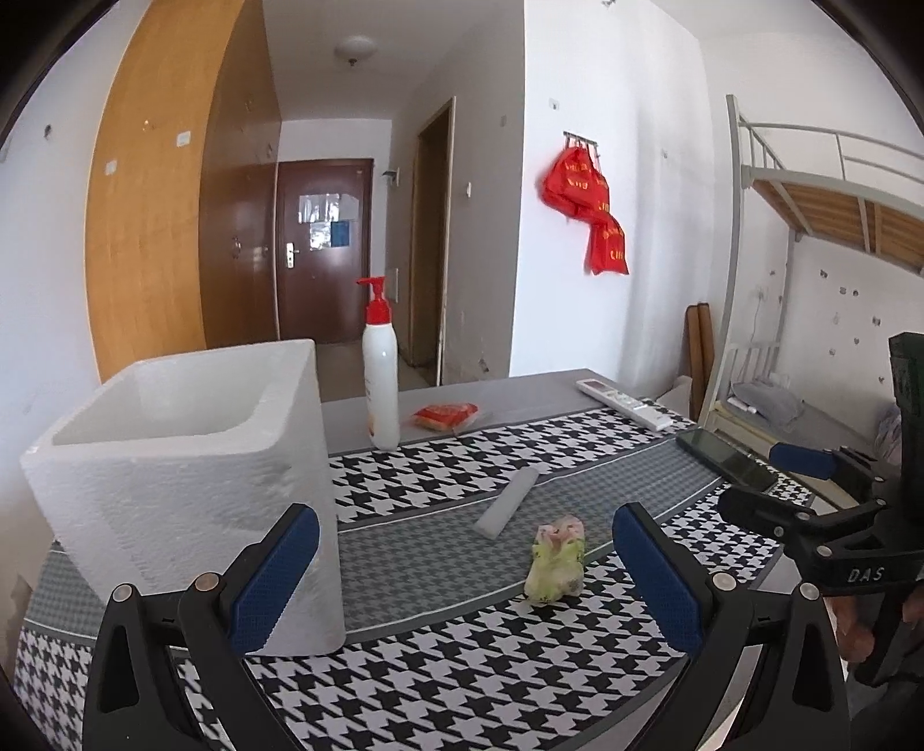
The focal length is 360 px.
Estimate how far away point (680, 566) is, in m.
0.070
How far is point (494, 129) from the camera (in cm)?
133.2
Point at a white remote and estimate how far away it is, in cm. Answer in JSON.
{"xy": [627, 403], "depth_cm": 52.7}
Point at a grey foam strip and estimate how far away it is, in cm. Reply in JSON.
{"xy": [507, 501], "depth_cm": 32.7}
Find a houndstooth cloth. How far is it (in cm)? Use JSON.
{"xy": [462, 682], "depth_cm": 16.8}
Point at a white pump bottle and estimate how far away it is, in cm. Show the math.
Position in the image: (382, 370)
Edges: (375, 277), (386, 449)
Size in pixels = √((386 − 375)² + (449 − 277)²) = 172 px
True size ≈ 19.6 cm
Distance from the camera = focal length × true size ÷ size in pixels = 360 × 19.6 ÷ 172 = 41.0 cm
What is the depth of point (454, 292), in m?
2.001
